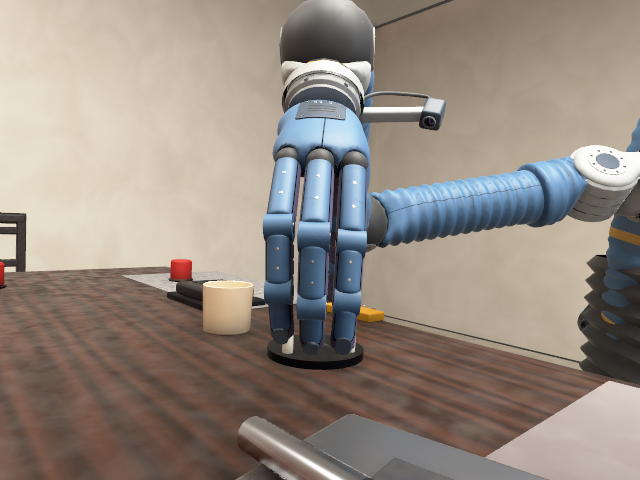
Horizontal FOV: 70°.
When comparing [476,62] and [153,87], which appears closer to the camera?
[153,87]

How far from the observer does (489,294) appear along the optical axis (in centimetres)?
391.2

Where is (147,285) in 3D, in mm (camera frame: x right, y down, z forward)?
(-495, 131, 1321)

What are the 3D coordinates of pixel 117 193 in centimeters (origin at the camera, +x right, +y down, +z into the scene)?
(-143.4, -32.9, 325.9)

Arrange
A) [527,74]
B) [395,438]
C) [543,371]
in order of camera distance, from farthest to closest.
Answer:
1. [527,74]
2. [543,371]
3. [395,438]

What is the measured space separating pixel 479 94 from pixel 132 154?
2.89 meters

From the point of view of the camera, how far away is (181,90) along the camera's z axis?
11.565 ft

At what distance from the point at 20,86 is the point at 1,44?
24.8 centimetres

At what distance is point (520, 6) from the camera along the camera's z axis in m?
3.72

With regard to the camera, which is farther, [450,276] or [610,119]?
[450,276]

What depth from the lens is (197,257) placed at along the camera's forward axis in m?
3.70

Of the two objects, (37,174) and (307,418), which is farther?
(37,174)

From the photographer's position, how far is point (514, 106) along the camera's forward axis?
12.319 ft

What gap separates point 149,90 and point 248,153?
3.066 feet

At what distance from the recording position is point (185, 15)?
351.0 cm

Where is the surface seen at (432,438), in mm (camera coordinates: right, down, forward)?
(111, 195, 452)

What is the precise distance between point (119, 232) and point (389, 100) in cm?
293.4

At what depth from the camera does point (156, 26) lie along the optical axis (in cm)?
336.9

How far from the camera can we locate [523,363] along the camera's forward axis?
717mm

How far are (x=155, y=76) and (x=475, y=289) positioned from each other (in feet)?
10.19

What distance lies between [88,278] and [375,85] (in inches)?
161.24

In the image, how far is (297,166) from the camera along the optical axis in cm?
27.5

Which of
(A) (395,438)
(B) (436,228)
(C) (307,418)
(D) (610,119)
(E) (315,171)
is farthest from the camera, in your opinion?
(D) (610,119)
